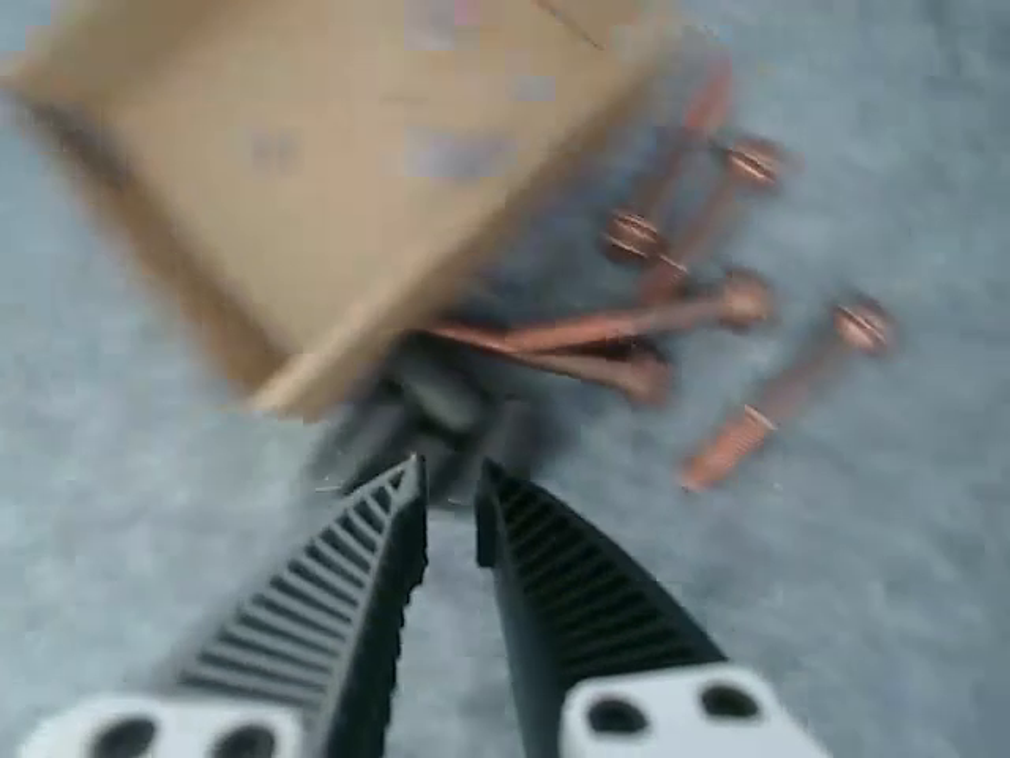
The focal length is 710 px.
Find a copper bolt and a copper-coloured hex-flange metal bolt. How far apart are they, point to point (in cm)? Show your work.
Copper bolt: at (864, 327), depth ~ 20.9 cm
Copper-coloured hex-flange metal bolt: at (755, 161), depth ~ 22.3 cm
Gap in the image plane ~ 5.9 cm
Depth gap = 22.3 - 20.9 = 1.4 cm
Straight-line distance = sqrt(gap in the image plane**2 + depth gap**2) = sqrt(5.9**2 + 1.4**2) = 6.1 cm
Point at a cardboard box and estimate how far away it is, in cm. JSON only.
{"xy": [310, 165], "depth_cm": 25.8}
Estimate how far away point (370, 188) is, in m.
0.25
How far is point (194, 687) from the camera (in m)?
0.08
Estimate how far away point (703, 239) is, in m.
0.22
